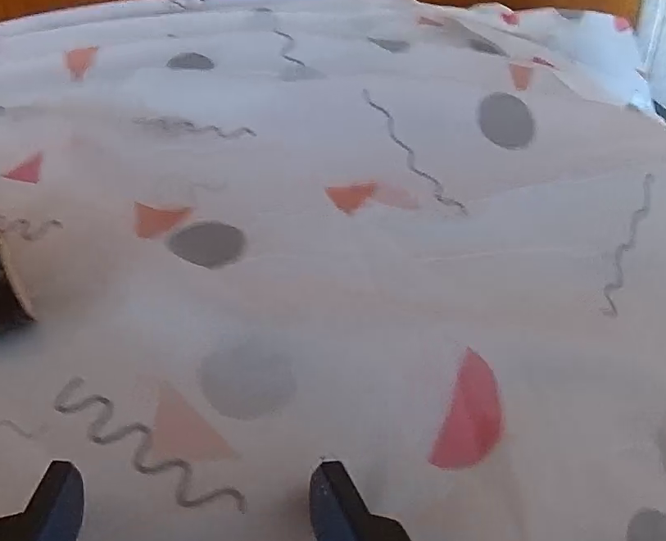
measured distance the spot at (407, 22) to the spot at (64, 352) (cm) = 40.1
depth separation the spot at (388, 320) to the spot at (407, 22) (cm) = 24.4
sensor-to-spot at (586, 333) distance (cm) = 17.9
